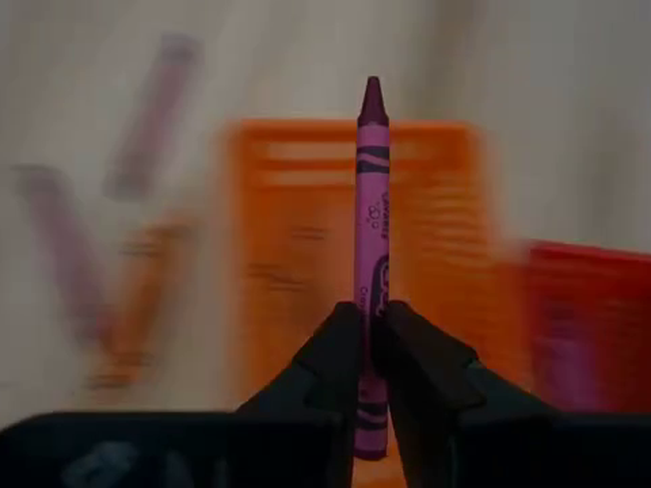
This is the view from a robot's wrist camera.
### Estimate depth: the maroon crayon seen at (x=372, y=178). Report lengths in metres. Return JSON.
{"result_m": 0.103}

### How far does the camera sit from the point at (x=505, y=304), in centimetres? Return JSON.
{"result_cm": 19.3}

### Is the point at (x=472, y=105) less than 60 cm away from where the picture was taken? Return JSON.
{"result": true}

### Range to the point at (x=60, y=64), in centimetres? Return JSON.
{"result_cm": 22.3}

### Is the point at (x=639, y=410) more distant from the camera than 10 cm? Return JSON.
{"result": true}

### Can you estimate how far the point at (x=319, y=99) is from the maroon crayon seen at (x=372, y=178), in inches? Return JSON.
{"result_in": 6.4}

